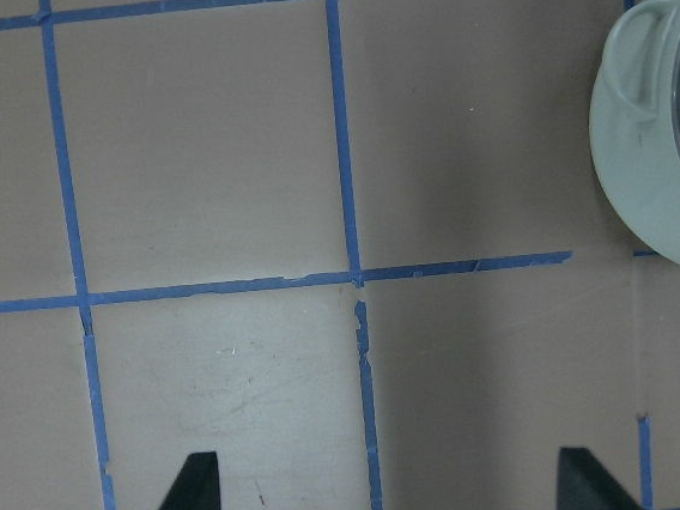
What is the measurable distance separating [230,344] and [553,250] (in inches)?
11.40

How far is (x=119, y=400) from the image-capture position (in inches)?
19.27

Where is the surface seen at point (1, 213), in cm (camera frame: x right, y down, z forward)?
(-29.1, -3.6, 47.8)

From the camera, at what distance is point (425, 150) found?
0.469 m

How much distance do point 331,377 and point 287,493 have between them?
11.4cm

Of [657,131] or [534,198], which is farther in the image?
[534,198]

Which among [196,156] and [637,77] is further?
[196,156]

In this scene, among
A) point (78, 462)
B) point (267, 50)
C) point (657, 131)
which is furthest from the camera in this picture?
point (78, 462)

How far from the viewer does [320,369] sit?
19.05 inches

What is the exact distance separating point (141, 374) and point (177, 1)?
0.318 m

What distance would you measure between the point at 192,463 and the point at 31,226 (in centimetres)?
41.7

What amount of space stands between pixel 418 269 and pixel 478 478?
7.65 inches

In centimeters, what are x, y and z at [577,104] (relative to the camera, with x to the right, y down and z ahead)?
(19.8, -12.5, 46.4)

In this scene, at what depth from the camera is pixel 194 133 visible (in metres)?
0.471

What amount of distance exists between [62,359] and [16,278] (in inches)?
3.20

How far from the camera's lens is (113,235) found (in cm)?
47.8

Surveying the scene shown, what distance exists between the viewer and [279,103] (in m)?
0.468

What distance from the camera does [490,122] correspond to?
0.466 meters

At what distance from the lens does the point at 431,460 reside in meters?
0.489

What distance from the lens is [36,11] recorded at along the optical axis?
46.5 centimetres

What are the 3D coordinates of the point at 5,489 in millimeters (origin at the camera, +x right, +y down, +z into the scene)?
(-303, 212, 498)

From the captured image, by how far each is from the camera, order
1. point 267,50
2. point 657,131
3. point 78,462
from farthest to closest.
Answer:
point 78,462 > point 267,50 > point 657,131

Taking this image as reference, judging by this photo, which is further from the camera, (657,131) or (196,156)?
(196,156)
